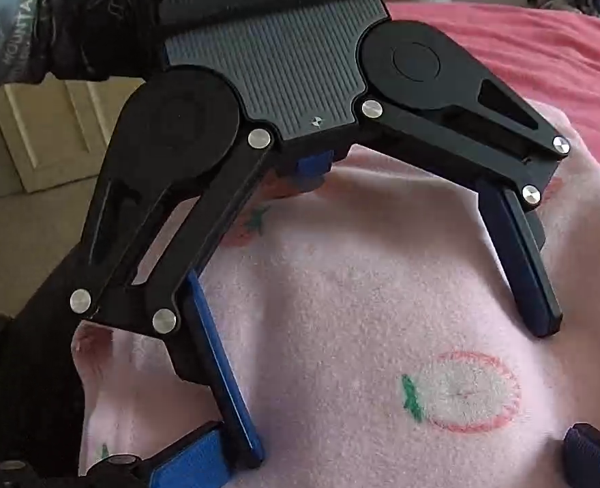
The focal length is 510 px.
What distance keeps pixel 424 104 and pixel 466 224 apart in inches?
2.10

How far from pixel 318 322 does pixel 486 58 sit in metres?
0.328

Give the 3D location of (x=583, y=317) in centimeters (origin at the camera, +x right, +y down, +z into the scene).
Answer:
(10.1, 2.5, 16.3)

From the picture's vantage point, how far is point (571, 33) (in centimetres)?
43.2

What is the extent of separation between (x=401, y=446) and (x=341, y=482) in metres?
0.019

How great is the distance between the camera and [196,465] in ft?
0.355

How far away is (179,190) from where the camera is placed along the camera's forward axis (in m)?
0.163

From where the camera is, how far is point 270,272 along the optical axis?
19.5 centimetres

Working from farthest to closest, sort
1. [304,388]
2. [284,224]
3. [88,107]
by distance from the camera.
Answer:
[88,107] > [284,224] > [304,388]

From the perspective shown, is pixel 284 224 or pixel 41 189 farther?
pixel 41 189

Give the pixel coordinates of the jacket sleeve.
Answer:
(16, 10)

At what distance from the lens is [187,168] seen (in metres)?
0.161

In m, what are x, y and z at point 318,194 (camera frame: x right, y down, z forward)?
(0.008, -0.022, 0.231)

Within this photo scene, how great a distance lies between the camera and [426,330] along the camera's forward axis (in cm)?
15.5

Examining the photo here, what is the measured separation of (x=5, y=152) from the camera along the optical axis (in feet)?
5.489

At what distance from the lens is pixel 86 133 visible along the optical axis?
63.61 inches

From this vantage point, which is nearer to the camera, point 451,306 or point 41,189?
point 451,306

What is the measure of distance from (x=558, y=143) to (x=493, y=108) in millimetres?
30
